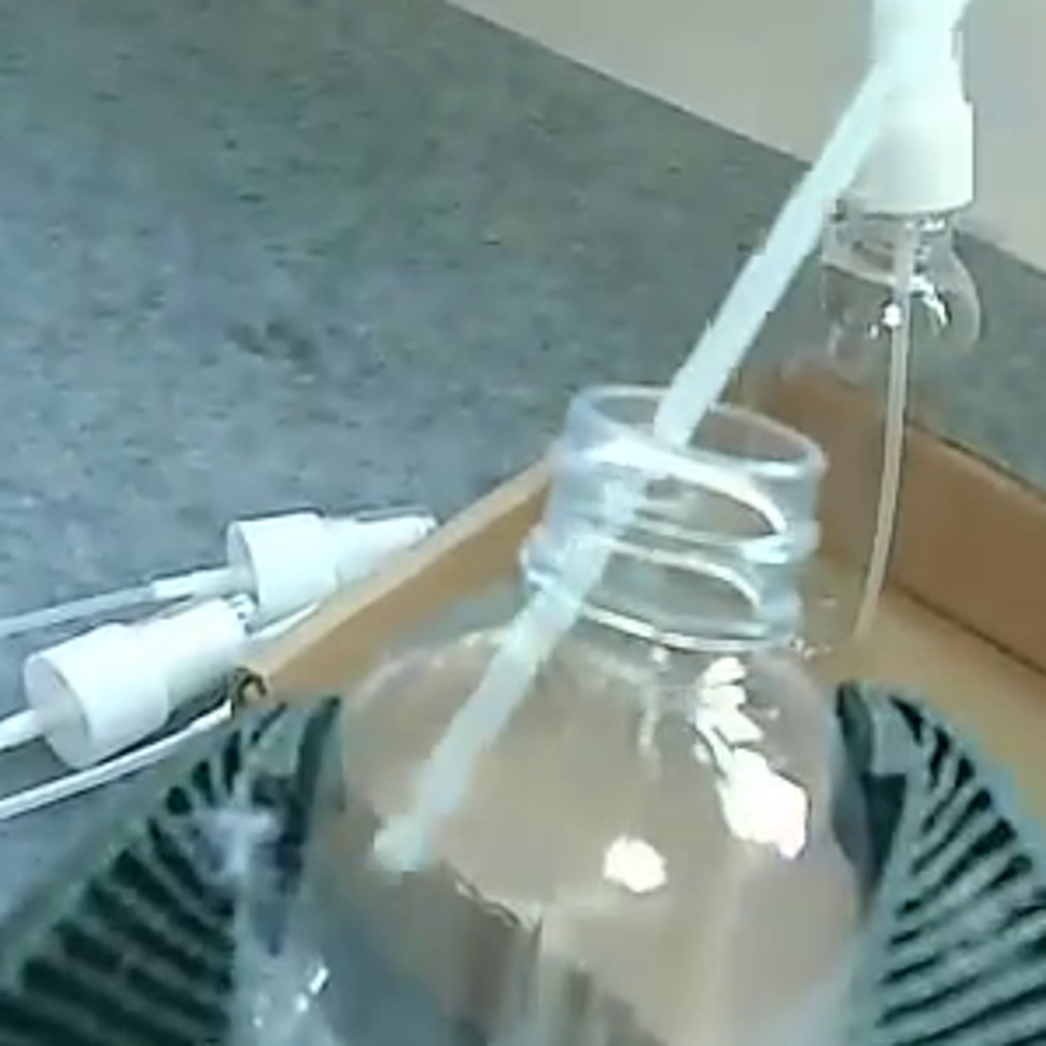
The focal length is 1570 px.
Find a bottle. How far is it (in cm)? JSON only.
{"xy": [547, 1044], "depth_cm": 10.4}
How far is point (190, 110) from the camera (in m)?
0.49
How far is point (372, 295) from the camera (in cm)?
42.6
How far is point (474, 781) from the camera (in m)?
0.11
